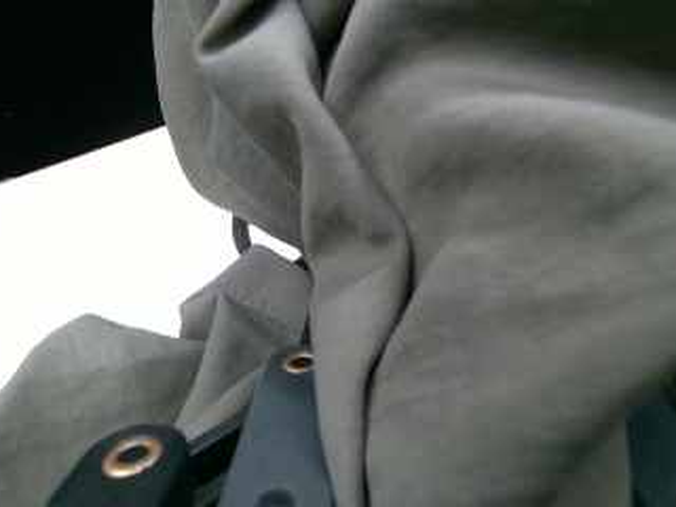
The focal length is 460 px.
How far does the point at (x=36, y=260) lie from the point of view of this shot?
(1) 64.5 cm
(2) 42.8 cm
(2)
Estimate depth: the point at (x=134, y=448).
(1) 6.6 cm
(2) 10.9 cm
(1)
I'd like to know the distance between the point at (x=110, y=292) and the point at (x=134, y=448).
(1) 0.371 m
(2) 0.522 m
(1)
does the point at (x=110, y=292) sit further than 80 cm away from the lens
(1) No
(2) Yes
(1)
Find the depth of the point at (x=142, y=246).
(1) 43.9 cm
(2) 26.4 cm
(1)
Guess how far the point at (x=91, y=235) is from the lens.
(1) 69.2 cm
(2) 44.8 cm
(2)
